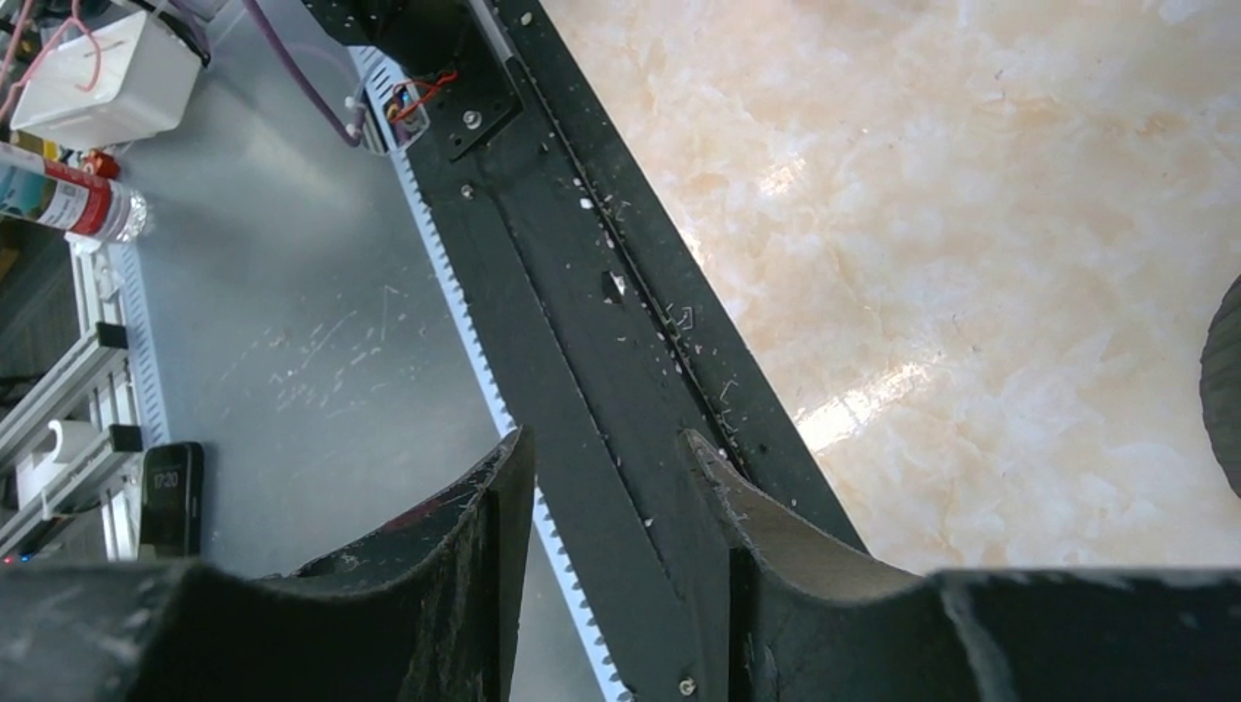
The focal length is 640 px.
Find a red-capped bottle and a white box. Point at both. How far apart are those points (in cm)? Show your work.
Red-capped bottle: pixel (59, 198), depth ≈ 60.5 cm
White box: pixel (110, 75), depth ≈ 62.4 cm
Offset in the image plane ≈ 13.2 cm
Depth offset = 62.4 - 60.5 = 1.9 cm
Straight-line distance = √(offset in the image plane² + depth offset²) = √(13.2² + 1.9²) = 13.3 cm
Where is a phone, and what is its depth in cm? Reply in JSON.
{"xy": [174, 499], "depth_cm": 54.3}
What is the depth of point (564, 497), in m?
0.383
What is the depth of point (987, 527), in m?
0.285
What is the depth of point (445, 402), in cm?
43.9
